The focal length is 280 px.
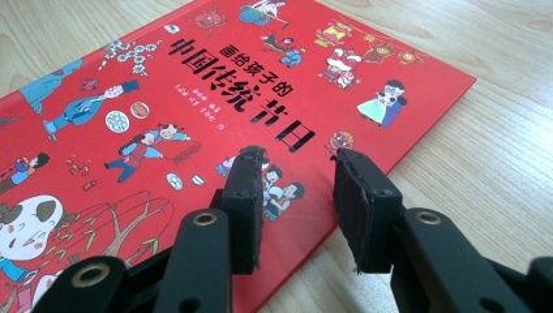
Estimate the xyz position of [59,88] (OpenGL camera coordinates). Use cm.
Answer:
(-12.1, 3.8, -15.8)

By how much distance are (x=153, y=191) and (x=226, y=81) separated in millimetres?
68

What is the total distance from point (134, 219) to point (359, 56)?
13.7 centimetres

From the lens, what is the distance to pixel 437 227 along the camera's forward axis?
0.06 metres

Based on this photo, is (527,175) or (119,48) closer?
(527,175)

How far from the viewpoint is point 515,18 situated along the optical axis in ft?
0.60

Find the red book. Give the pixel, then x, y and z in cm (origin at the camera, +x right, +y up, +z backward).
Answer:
(196,98), at (-4.1, 3.0, -14.6)

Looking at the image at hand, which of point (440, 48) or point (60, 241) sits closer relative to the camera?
point (60, 241)

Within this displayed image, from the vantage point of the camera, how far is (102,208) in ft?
0.38

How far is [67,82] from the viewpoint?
0.16 metres

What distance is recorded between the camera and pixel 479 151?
13.1 cm

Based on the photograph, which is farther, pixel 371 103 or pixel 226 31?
pixel 226 31

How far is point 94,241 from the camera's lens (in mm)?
109

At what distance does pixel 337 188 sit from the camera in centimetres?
9.2

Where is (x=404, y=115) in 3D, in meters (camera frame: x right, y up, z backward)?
(0.061, 0.019, -0.133)

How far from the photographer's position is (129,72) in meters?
0.16

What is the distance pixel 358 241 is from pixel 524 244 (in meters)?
0.08

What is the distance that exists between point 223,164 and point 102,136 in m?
0.07
